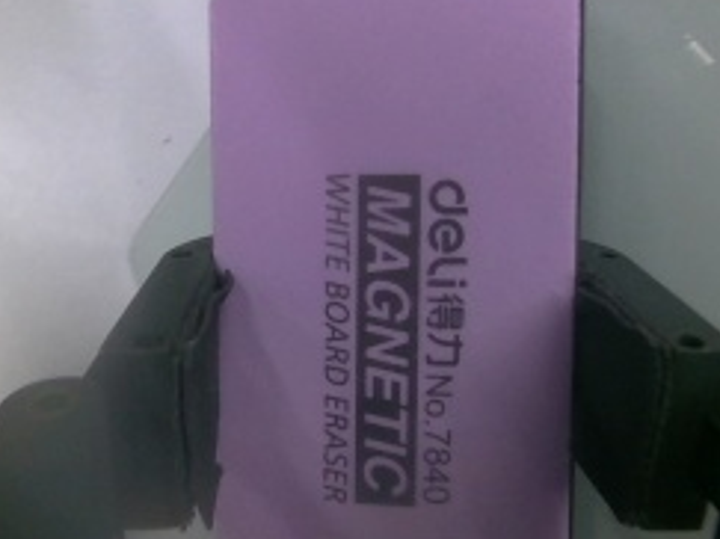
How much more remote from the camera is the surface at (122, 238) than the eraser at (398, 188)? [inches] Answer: About 4.8 in
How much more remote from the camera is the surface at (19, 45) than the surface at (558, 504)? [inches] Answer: About 5.7 in
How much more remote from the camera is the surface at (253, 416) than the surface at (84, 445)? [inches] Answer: About 1.2 in
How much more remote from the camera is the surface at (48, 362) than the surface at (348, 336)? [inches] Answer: About 3.7 in
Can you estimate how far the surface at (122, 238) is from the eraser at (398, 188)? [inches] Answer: About 5.8 in
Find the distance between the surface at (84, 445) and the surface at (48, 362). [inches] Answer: About 5.4 in
